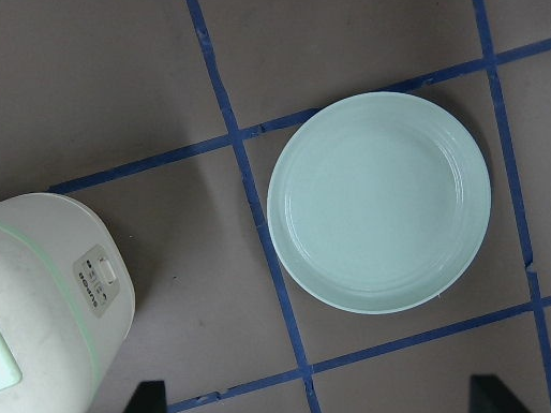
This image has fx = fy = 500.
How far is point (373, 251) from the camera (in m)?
0.47
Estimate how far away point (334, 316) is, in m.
0.49
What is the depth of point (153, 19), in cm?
43.1
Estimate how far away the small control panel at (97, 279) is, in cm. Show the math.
Actual span ≈ 4.2 cm
Edges: (84, 254), (110, 303)
Span in the image = √((110 - 84)² + (303 - 254)²) = 55 px
Depth = focal length · actual span / span in the image = 500 · 4.2 / 55 = 38.2 cm
